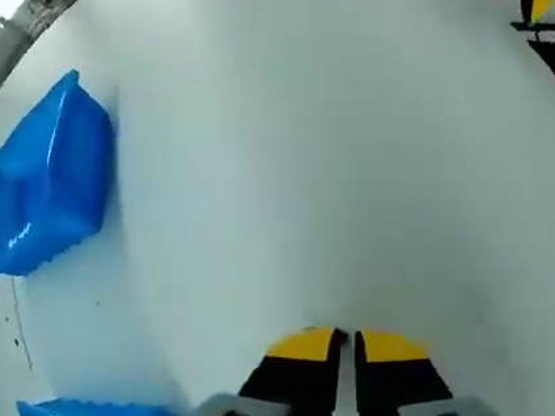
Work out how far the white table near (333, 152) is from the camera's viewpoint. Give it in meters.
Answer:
It's roughly 0.145 m from the lens.
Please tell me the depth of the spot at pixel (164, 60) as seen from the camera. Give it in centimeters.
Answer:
Estimated at 19.7 cm.
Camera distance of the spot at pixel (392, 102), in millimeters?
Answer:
About 146 mm.
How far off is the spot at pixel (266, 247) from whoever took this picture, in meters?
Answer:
Looks like 0.139 m.
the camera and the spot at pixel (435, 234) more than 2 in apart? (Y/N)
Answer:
Y
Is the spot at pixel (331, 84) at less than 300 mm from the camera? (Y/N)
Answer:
Y
